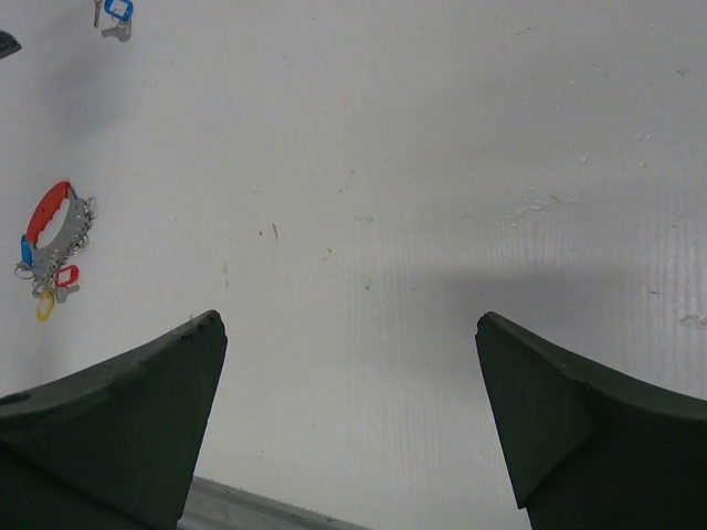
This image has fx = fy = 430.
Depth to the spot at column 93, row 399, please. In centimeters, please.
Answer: 7.4 cm
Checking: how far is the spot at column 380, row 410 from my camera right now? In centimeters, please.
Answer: 31.8 cm
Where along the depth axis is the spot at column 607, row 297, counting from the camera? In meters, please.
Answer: 0.245 m
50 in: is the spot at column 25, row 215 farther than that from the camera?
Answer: No
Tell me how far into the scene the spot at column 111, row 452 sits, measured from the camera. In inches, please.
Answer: 3.1 in
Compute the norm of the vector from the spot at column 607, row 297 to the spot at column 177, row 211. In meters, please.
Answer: 0.373 m
